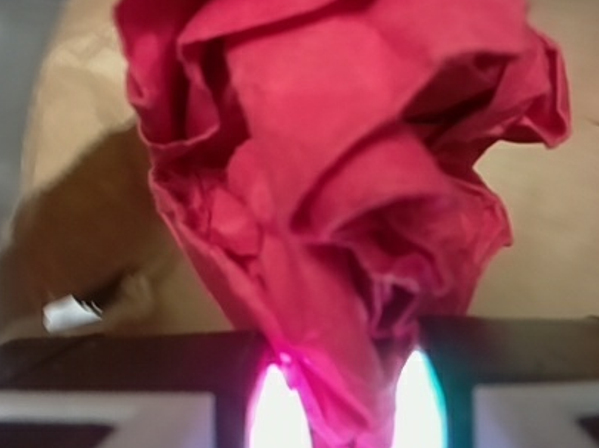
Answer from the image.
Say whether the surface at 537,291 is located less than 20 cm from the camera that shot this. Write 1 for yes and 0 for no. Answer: 1
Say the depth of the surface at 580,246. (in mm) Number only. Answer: 159
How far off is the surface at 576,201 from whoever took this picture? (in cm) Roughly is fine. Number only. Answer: 16
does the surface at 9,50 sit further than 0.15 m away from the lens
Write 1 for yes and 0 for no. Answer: 1
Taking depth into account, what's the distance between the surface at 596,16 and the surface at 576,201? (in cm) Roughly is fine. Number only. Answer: 7
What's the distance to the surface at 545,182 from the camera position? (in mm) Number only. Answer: 161
